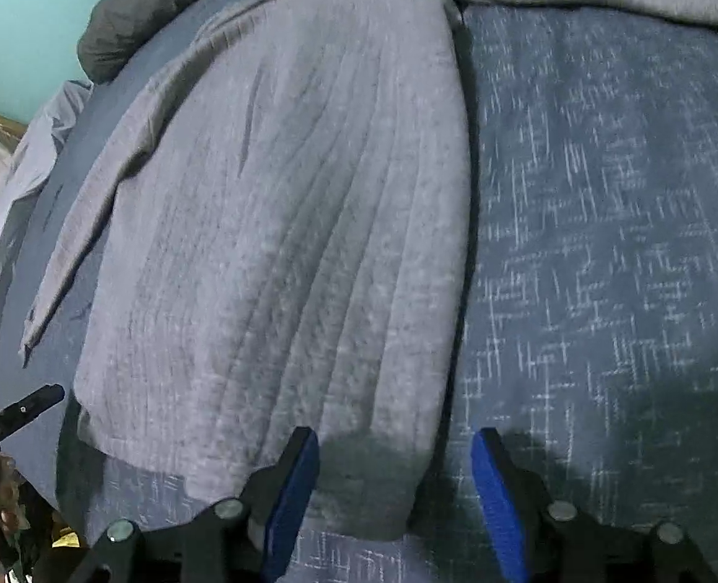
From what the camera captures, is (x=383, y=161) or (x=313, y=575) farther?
(x=383, y=161)

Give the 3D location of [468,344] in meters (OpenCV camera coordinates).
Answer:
(0.043, 0.021, 0.146)

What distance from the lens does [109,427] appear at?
0.259m

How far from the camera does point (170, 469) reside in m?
0.210

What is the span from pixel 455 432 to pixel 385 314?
0.058m

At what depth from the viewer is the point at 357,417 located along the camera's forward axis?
0.495 feet

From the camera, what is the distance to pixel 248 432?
0.144 metres

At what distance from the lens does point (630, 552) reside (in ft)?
0.167

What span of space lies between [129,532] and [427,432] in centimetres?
11.0

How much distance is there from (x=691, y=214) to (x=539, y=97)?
0.099m

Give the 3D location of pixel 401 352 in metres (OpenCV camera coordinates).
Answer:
(0.017, 0.025, 0.153)

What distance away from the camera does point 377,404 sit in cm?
15.0

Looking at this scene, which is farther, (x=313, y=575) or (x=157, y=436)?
(x=157, y=436)

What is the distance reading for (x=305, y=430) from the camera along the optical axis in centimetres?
11.6

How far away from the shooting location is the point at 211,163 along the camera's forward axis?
0.983 feet

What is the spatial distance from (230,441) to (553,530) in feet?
0.409

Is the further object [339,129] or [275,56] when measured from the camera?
[275,56]
